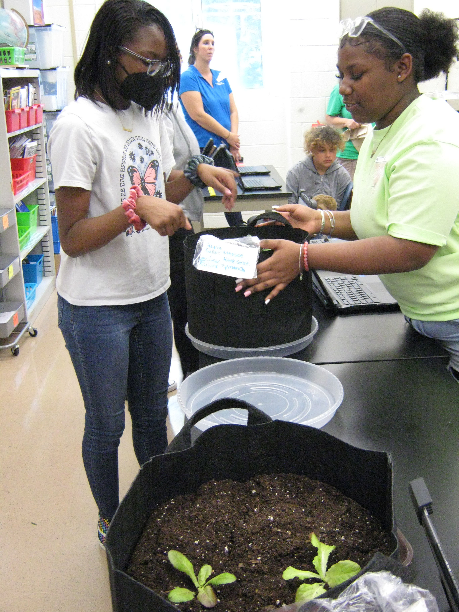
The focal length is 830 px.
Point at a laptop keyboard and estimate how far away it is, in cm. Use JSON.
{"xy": [351, 290], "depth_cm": 246.7}
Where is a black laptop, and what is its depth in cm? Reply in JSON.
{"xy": [351, 291], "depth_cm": 246.2}
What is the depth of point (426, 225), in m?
1.89
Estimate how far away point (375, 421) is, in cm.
178.4
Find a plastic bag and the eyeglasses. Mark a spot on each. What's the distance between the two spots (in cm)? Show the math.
Plastic bag: pixel (228, 256), depth ≈ 190.7 cm
Eyeglasses: pixel (360, 27), depth ≈ 198.2 cm
Offset across the image ≈ 63.0 cm
Depth offset = 198.2 − 190.7 = 7.5 cm
Straight-line distance = √(offset across the image² + depth offset²) = √(63.0² + 7.5²) = 63.4 cm
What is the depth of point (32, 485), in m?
2.91
